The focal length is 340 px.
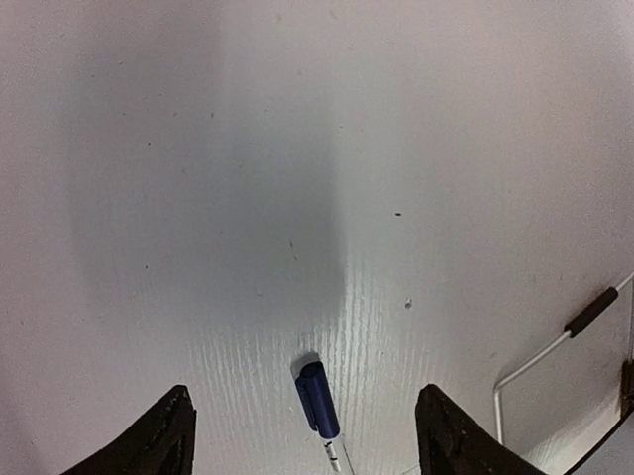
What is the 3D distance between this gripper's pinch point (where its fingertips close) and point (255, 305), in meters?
0.06

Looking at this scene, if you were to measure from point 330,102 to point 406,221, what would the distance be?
0.209 ft

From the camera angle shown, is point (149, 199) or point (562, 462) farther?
point (562, 462)

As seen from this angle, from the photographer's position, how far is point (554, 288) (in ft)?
0.55

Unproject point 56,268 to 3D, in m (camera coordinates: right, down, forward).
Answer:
(-0.123, 0.018, 0.133)

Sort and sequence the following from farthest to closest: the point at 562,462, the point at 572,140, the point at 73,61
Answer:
the point at 562,462, the point at 572,140, the point at 73,61

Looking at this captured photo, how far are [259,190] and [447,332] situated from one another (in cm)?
11.8

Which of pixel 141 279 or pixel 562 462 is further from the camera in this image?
pixel 562 462

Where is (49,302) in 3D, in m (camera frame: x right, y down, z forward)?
(-0.131, 0.036, 0.133)

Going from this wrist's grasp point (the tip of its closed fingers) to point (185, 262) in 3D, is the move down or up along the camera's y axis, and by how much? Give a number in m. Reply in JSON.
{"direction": "up", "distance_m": 0.038}

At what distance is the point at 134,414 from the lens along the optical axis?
0.14 m

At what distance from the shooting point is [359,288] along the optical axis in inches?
5.95

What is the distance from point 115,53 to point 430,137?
155 millimetres

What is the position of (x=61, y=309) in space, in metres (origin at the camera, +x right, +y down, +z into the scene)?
(-0.123, 0.039, 0.135)

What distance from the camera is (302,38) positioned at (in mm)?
136

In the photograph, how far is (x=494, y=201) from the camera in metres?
0.16

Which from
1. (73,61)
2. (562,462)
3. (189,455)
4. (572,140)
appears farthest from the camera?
(562,462)

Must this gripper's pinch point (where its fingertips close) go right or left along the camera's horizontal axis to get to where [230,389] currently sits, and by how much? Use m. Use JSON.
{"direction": "left", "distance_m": 0.038}

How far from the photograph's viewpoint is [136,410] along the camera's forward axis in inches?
5.67

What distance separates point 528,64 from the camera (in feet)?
0.50

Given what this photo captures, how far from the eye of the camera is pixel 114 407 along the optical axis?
143 mm

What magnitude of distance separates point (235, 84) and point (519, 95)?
0.15 meters

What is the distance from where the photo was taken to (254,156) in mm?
140

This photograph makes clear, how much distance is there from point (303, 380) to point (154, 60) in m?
0.16

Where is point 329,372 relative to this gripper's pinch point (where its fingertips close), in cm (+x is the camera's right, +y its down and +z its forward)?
(1.0, 1.7, 6.0)

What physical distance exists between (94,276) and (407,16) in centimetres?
19.8
